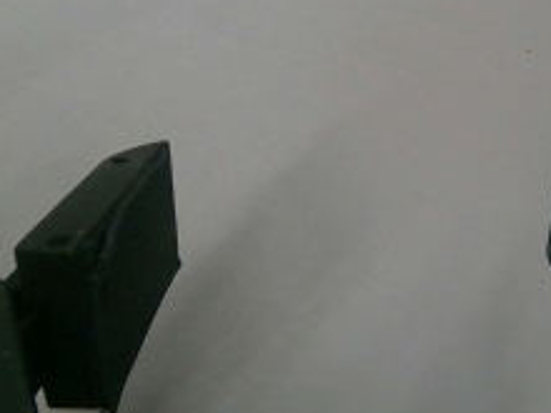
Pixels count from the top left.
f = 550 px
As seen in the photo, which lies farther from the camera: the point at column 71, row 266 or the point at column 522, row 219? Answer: the point at column 522, row 219
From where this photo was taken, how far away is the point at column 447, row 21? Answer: roughly 203 mm
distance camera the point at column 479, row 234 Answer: roughly 166 mm
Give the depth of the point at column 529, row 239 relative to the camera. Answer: roughly 170 mm
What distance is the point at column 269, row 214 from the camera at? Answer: roughly 152 mm
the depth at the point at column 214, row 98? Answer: roughly 164 mm
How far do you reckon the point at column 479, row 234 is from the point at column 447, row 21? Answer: roughly 89 mm
